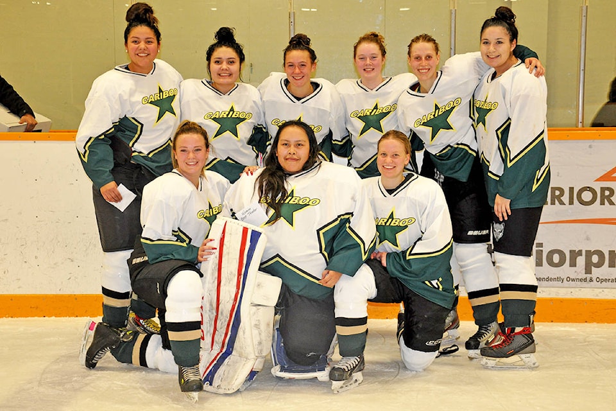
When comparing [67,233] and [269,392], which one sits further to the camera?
[67,233]

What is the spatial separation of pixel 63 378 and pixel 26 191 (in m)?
1.36

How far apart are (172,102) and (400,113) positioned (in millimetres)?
1063

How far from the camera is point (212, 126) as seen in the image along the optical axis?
10.2ft

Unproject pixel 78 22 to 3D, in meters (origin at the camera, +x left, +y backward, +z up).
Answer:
(1.47, -4.29, 1.18)

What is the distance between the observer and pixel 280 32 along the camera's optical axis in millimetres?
4195

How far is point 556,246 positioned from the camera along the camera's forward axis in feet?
11.7

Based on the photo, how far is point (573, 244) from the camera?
11.6ft

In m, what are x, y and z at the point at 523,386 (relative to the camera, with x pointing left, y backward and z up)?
(-0.84, -2.60, -0.70)

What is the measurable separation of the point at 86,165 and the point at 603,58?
9.79ft

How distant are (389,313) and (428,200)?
1.15 metres

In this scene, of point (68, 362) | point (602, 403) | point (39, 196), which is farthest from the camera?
point (39, 196)

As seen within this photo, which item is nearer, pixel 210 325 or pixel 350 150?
pixel 210 325

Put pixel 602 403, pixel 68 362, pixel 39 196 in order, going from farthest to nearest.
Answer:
1. pixel 39 196
2. pixel 68 362
3. pixel 602 403

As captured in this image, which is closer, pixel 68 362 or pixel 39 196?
pixel 68 362

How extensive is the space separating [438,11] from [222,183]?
2.02 metres

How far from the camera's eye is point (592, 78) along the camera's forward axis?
3980 mm

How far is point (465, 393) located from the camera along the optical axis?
255 centimetres

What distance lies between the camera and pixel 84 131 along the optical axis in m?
2.95

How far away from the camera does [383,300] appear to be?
280 cm

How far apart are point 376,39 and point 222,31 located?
28.5 inches

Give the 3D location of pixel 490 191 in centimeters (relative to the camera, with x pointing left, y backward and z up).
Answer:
(-79, -291, 6)

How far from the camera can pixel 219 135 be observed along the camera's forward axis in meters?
3.12
